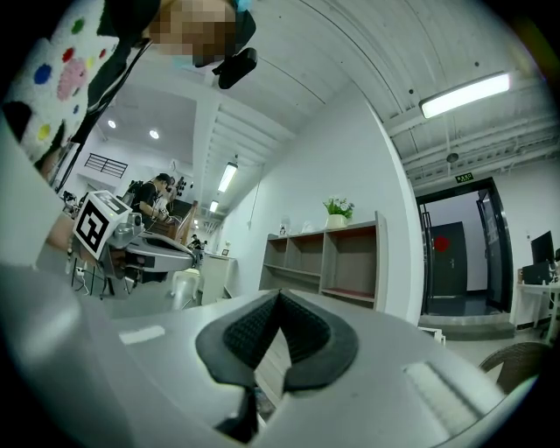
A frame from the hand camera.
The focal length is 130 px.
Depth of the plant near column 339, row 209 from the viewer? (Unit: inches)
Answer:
24.1 inches.
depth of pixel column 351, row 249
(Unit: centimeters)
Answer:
61.5 centimeters.
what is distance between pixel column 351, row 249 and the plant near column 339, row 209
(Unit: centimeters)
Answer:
21.5 centimeters.
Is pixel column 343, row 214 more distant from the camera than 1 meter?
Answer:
No.
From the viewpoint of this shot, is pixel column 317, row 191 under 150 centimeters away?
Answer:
Yes.
